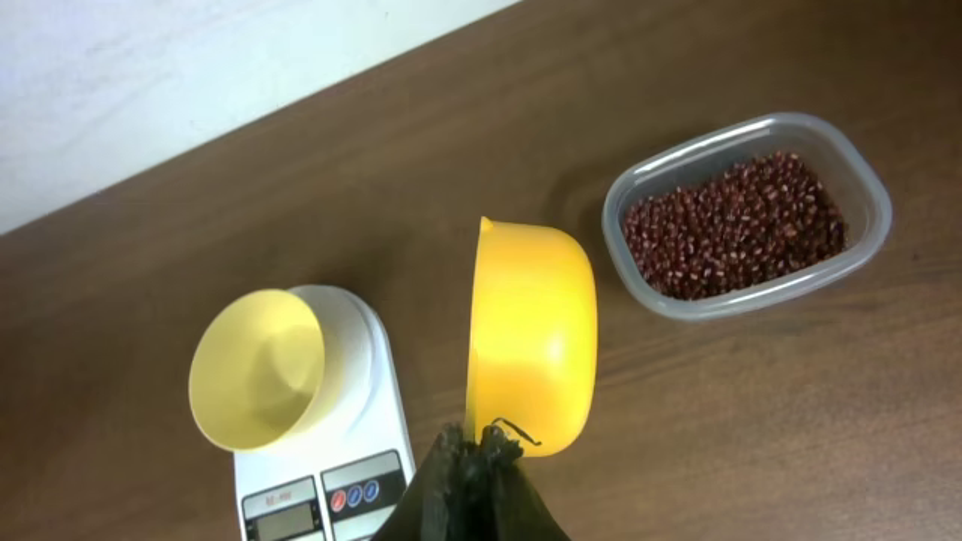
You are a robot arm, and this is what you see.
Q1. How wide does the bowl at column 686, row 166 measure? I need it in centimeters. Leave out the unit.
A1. 16.4

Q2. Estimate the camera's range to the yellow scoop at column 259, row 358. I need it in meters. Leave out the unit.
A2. 0.409

